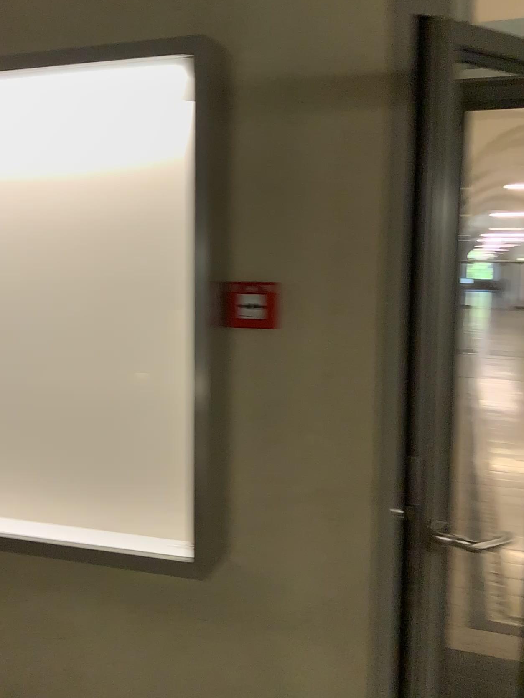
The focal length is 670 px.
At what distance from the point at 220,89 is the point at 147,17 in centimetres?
39

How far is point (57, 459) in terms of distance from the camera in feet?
7.12

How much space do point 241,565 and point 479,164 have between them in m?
1.42

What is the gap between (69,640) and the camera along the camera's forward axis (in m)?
2.27

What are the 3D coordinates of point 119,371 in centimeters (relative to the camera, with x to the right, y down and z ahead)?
(-44, 7, 206)

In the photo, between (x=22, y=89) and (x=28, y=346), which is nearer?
(x=22, y=89)

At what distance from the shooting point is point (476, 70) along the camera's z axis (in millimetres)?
1363

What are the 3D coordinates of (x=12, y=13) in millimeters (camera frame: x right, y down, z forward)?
(-799, -1074, 2090)

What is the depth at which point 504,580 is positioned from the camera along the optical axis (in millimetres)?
3495

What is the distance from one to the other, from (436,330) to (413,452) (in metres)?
0.34

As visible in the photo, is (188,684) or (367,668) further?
(188,684)

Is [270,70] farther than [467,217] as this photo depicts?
No

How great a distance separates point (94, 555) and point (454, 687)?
1.52 m

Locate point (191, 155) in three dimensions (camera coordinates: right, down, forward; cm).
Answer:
(-20, -56, 189)

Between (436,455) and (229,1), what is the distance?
1.37 m

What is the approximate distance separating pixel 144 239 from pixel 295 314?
20.1 inches

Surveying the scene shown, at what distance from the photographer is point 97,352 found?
2079mm

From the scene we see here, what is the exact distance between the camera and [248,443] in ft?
6.54

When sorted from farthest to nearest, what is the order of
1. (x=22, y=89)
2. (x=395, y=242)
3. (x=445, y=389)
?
(x=22, y=89) → (x=395, y=242) → (x=445, y=389)

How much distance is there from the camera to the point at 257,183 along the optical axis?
1895 millimetres

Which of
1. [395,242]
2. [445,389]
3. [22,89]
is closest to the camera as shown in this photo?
[445,389]

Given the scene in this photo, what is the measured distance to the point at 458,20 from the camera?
1.65 m

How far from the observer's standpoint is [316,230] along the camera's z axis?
186 cm
